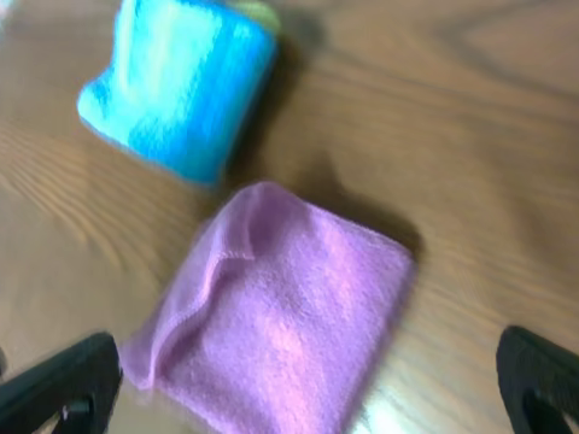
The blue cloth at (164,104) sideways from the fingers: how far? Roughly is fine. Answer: 10 cm to the left
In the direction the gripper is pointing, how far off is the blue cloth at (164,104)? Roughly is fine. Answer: 23 cm
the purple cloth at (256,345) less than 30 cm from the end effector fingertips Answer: yes
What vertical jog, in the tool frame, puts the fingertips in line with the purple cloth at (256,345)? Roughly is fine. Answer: 9 cm down
